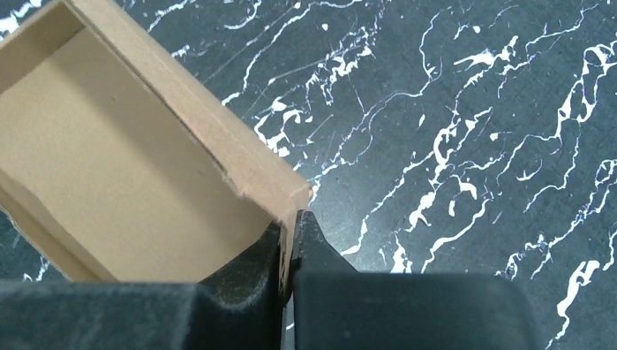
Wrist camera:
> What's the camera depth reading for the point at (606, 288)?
28.4 centimeters.
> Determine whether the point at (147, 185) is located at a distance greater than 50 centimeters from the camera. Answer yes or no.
No.
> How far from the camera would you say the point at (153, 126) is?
25.9 centimeters.
